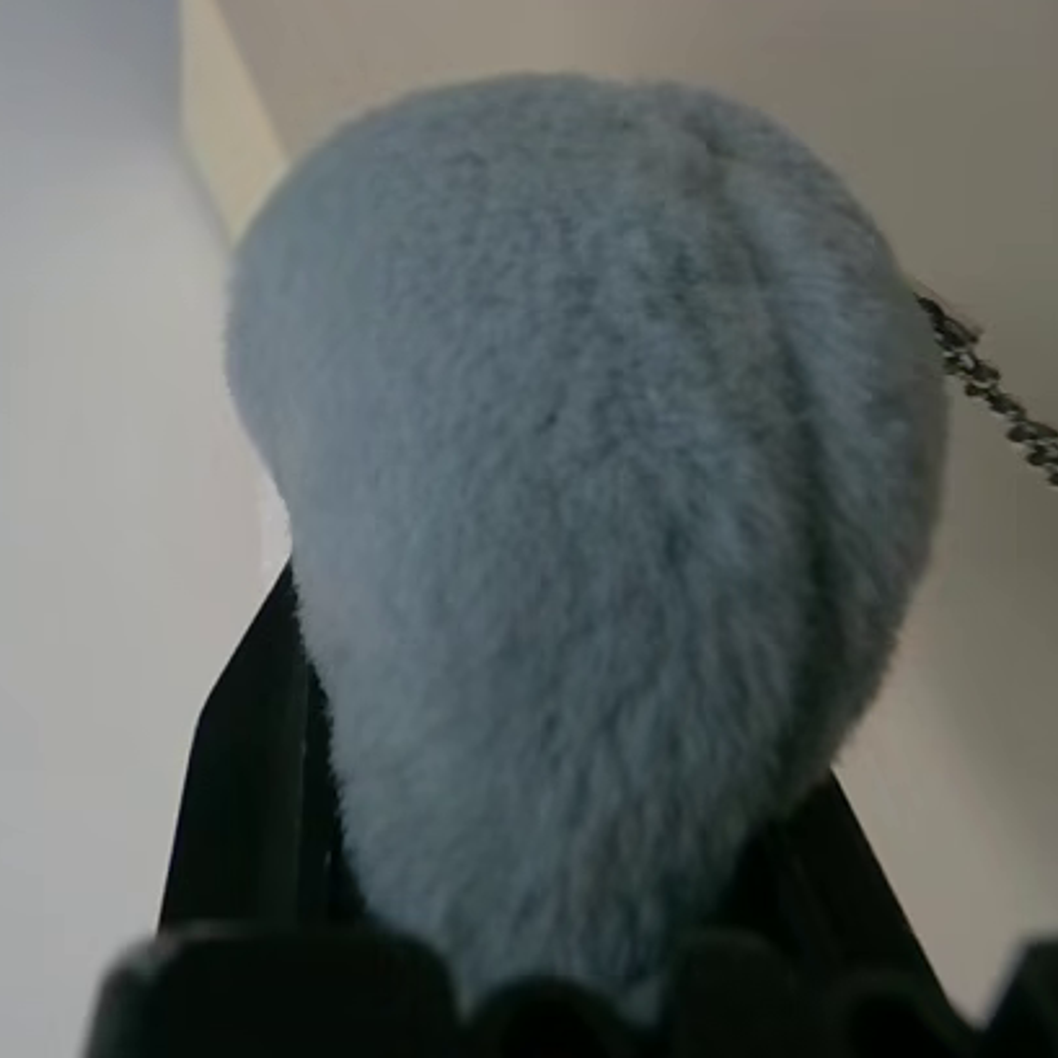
How wide does the grey furry pom-pom measure? A rough figure will do. The grey furry pom-pom has a width of 4 centimeters.
Depth of the grey furry pom-pom from the viewer? A rough figure will do. From where the picture was taken, the grey furry pom-pom is about 6 centimeters away.
